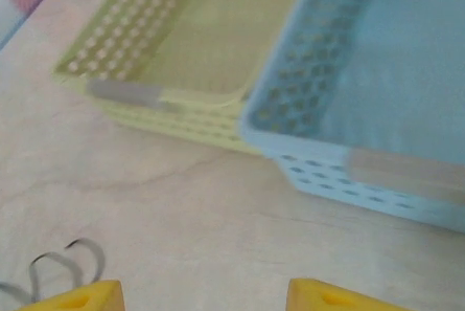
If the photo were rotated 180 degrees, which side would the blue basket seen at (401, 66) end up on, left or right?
Left.

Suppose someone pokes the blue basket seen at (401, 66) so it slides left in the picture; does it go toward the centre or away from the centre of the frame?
Toward the centre.

